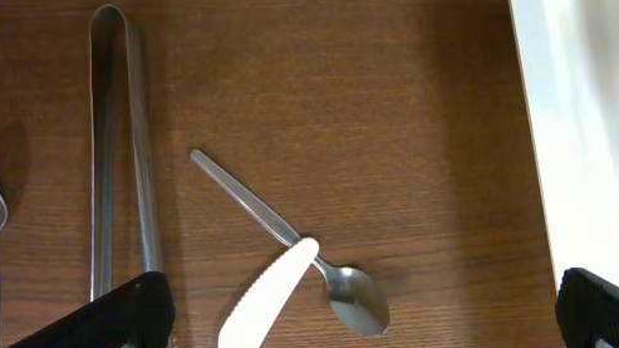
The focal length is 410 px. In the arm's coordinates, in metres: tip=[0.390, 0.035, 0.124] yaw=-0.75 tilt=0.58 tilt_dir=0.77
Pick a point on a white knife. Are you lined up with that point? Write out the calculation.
White knife: at (266, 305)
Where the gripper would land: (357, 237)
Error right in the picture ≈ -0.048 m
Error up in the picture ≈ -0.037 m
Picture right, in the arm's axes = (cos(yaw), sin(yaw)) = (cos(-0.75), sin(-0.75)) = (0.732, -0.682)
Picture up, in the arm's axes = (-sin(yaw), cos(yaw)) = (0.682, 0.732)
Move = error right * picture right + error up * picture up = -0.048 * (0.732, -0.682) + (-0.037) * (0.682, 0.732) = (-0.060, 0.006) m
New position = tip + move = (0.390, 0.035) + (-0.060, 0.006) = (0.330, 0.041) m
Length of the move = sqrt((-0.060)^2 + 0.006^2) = 0.060 m
Lined up (within 0.02 m)? 0.060 >= 0.02, so no
